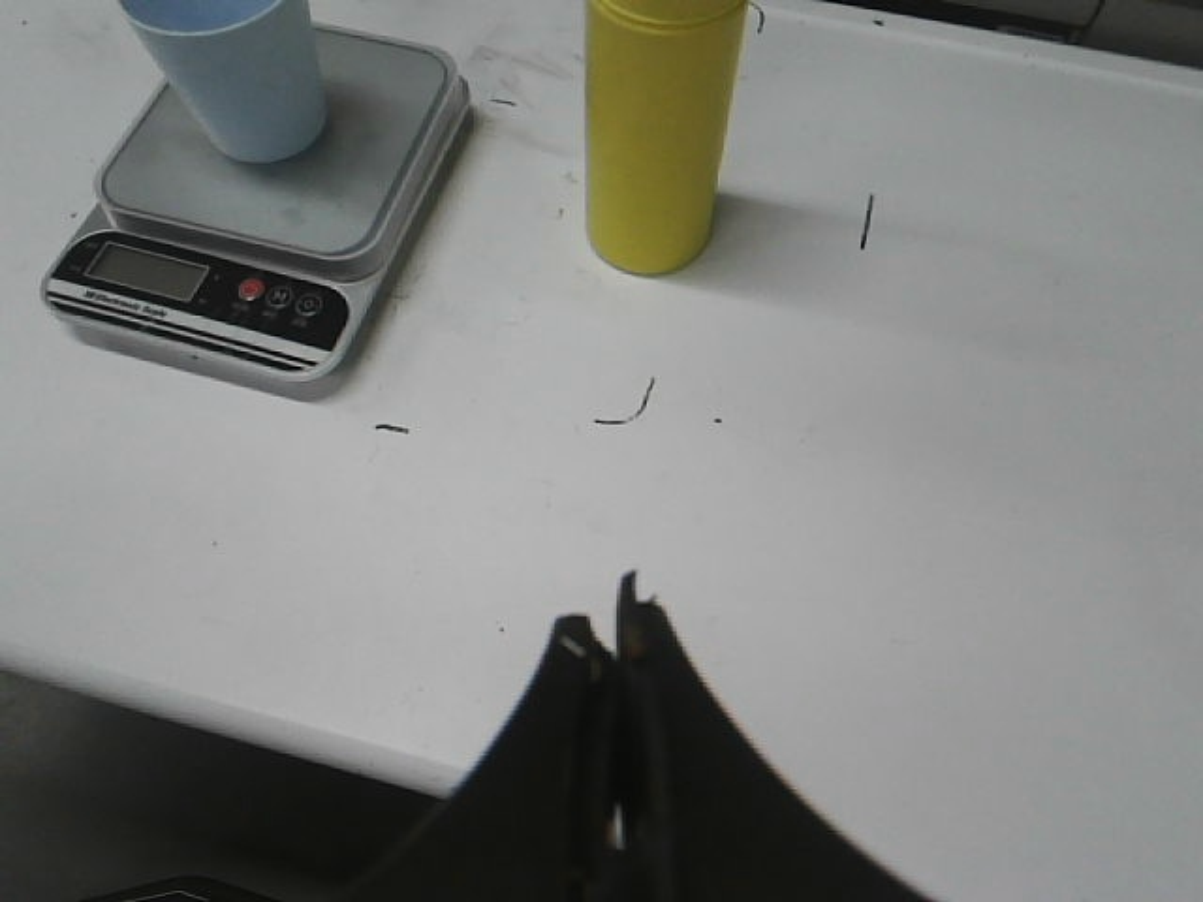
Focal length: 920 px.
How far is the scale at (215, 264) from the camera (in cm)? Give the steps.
True span ≈ 14.9 cm
Edge pixels: (130, 128), (398, 264)
Span in pixels = √((398 - 130)² + (264 - 128)²) = 301 px
Distance from the camera = focal length × true span / span in pixels = 920 × 14.9 / 301 = 45.5 cm
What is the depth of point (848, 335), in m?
0.45
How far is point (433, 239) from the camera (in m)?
0.47
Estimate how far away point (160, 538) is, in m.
0.39
